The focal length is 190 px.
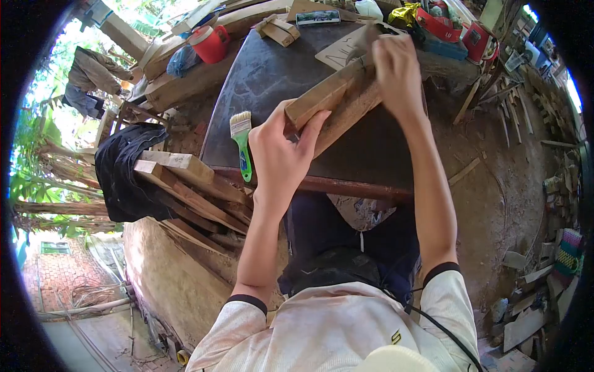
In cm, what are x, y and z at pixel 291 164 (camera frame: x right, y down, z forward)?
(-1.1, -3.4, 23.0)

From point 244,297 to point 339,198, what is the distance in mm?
878

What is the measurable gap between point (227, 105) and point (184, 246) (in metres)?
1.149

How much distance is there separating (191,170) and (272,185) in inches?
11.68

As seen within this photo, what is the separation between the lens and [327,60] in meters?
0.459

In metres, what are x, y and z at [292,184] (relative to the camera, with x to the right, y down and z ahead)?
(-0.011, -0.009, 0.249)

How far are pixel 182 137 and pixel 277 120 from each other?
1.665 metres

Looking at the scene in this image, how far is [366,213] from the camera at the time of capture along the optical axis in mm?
1083

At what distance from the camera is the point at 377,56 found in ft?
0.645

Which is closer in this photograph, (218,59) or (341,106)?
(341,106)

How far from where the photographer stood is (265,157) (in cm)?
22.3

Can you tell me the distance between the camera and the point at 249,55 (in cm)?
52.8

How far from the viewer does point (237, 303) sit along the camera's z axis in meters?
0.297

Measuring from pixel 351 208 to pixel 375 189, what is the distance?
28.52 inches

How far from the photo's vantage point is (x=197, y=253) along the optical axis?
3.962 feet

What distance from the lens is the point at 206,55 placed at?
776 millimetres

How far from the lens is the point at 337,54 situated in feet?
1.495

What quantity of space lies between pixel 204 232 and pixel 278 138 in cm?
83.6

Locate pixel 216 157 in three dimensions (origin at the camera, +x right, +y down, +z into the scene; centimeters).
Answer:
(-23.7, -9.6, 49.0)
